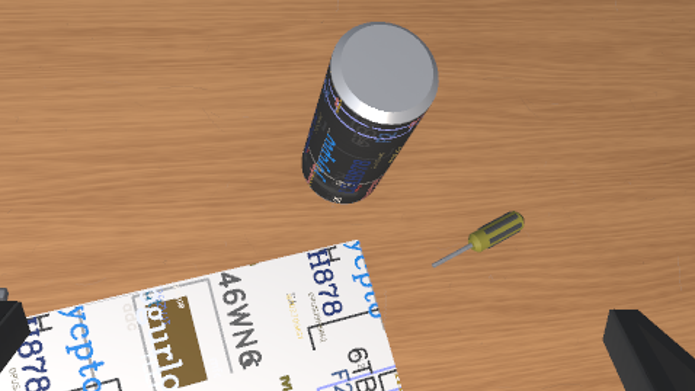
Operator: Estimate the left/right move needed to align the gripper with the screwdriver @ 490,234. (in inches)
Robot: right by 3.2
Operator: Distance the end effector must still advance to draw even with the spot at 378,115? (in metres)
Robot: 0.211
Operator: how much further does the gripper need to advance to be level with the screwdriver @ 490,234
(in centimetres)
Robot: 29.7
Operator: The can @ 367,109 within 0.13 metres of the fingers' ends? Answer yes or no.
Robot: No
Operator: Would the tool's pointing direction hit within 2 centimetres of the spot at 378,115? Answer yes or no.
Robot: No
